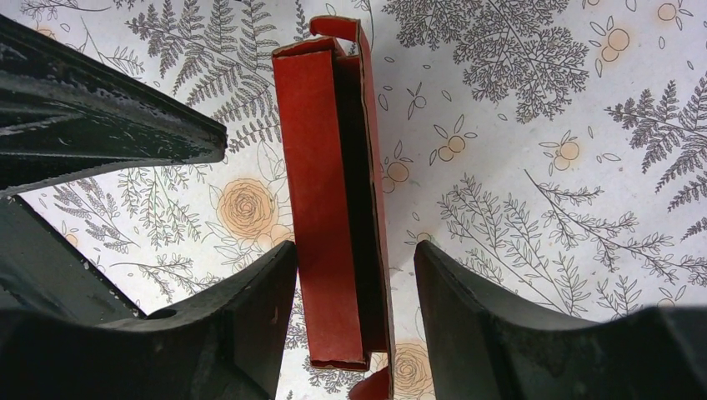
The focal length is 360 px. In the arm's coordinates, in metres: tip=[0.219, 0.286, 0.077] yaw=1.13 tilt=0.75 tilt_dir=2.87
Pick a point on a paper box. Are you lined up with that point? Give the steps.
Paper box: pixel (323, 77)
Where the gripper would land, going straight down: (354, 248)
Error right in the picture ≈ -0.009 m
Error up in the picture ≈ 0.066 m
Picture right, in the arm's axes = (cos(yaw), sin(yaw)) = (cos(1.13), sin(1.13)) = (0.427, 0.904)
Picture up, in the arm's axes = (-sin(yaw), cos(yaw)) = (-0.904, 0.427)
Move = error right * picture right + error up * picture up = -0.009 * (0.427, 0.904) + 0.066 * (-0.904, 0.427) = (-0.064, 0.020) m
Target = tip + move = (0.219, 0.286) + (-0.064, 0.020) = (0.155, 0.306) m
Distance to move = sqrt((-0.064)^2 + 0.020^2) = 0.067 m
Lined up (within 0.02 m)? 0.067 >= 0.02, so no
